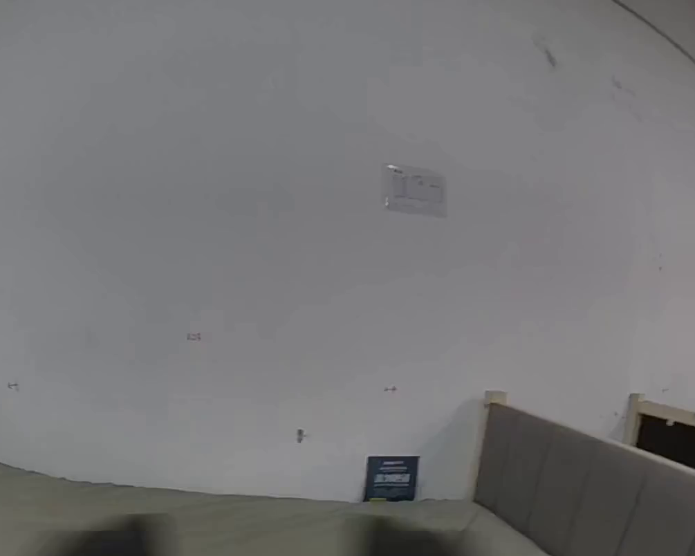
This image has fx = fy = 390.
In this photo, does the point at (x=512, y=293) lie less than 0.59m from the point the shot was taken from? Write 1 for yes and 0 for no. -> 0
Could you check if the point at (x=383, y=487) is closer to the camera than 0.7m? Write 1 for yes and 0 for no. -> 0
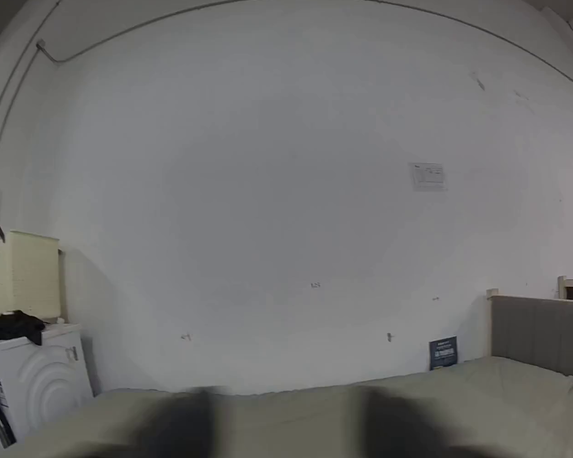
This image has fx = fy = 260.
In this photo, does the point at (x=340, y=61) lie less than 0.8m from the point the shot was taken from? Write 1 for yes and 0 for no. -> 0
Could you check if the point at (x=289, y=241) is closer to the camera than 3m? Write 1 for yes and 0 for no. -> 1
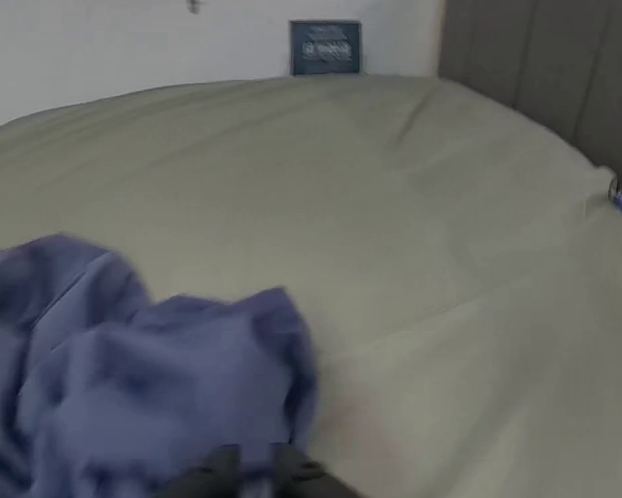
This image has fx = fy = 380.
In this photo, does the point at (x=78, y=203) lie less than 0.5m from the point the shot was taken from? Write 1 for yes and 0 for no. -> 1
Could you check if the point at (x=90, y=474) is closer to the camera than 0.094m? Write 1 for yes and 0 for no. -> 0
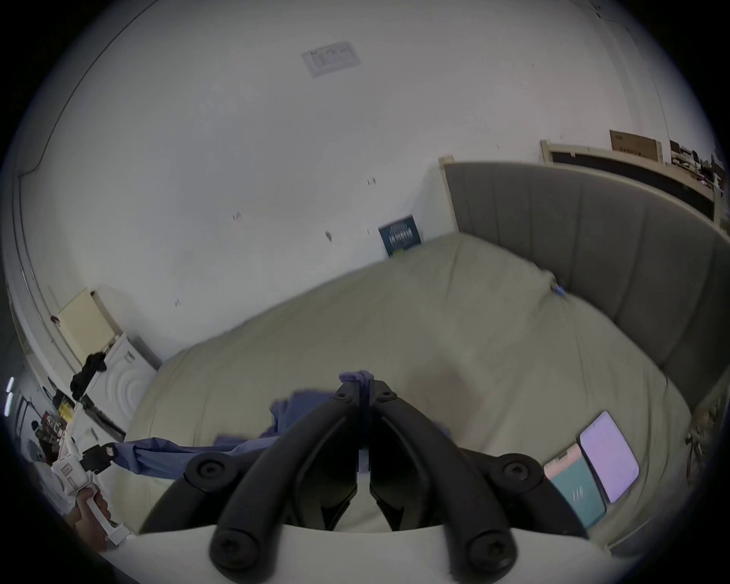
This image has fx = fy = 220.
In this photo, does the point at (x=424, y=328) lie less than 0.9m from the point the shot was taken from? Write 1 for yes and 0 for no. -> 1
Could you check if the point at (x=486, y=373) is closer to the camera than 0.2m? Write 1 for yes and 0 for no. -> 0
